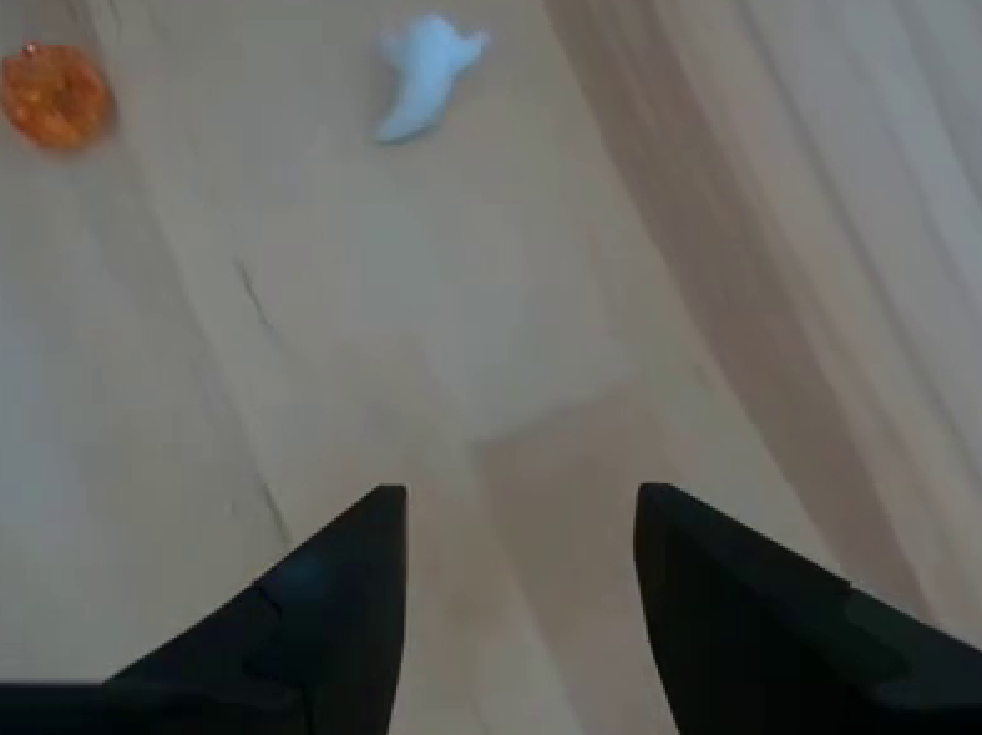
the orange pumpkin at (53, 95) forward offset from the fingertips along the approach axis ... 11.0 cm.
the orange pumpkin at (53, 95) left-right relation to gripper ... Left.
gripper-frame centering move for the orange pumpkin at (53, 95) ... 10.5 cm to the left, 5.1 cm up.
